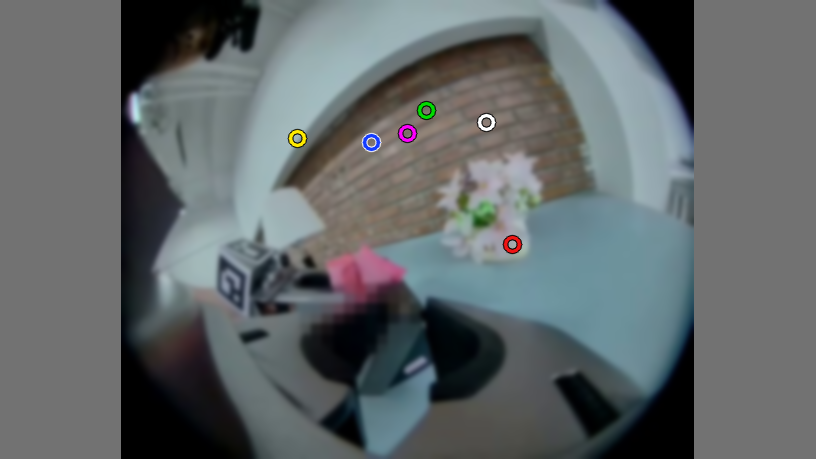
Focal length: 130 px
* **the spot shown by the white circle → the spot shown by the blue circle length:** 452 mm
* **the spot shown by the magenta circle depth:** 454 mm
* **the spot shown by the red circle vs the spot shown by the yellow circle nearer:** The spot shown by the red circle
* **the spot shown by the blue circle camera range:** 512 mm
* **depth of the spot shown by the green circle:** 399 mm
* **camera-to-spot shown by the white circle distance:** 348 mm
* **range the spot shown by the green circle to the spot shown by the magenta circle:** 111 mm
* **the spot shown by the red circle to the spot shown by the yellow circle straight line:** 868 mm
